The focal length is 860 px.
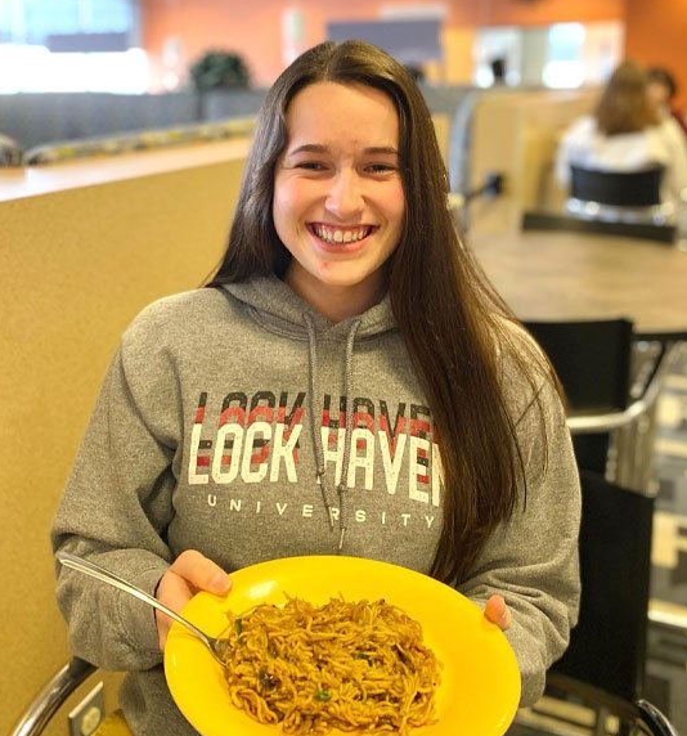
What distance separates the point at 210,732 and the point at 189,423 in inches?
15.9

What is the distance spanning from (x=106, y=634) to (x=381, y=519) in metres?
0.35

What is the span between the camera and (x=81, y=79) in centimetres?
1047

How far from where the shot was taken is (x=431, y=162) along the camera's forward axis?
1047 millimetres

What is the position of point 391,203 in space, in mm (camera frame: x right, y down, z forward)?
(58, -197, 1040)

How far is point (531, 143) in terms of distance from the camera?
4.86m

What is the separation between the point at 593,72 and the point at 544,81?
562 mm

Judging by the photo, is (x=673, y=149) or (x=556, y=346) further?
(x=673, y=149)

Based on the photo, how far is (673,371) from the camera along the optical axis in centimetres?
422

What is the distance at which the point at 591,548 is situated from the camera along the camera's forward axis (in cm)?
120

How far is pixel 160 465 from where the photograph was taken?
42.5 inches

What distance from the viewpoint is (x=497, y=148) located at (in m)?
4.64

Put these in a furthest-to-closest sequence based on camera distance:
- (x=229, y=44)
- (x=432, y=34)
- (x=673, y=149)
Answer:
(x=229, y=44)
(x=432, y=34)
(x=673, y=149)

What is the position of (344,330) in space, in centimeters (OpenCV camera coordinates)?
(0, -5, 112)

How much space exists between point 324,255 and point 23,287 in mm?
538

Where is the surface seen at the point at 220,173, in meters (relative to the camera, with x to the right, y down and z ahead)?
(-0.29, -0.46, 2.05)

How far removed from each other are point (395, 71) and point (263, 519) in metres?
0.56

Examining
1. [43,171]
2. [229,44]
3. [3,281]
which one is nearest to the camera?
[3,281]

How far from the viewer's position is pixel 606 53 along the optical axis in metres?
9.84

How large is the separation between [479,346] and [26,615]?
0.89 m

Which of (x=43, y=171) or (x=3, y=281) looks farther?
(x=43, y=171)

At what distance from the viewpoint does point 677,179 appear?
4.70 m
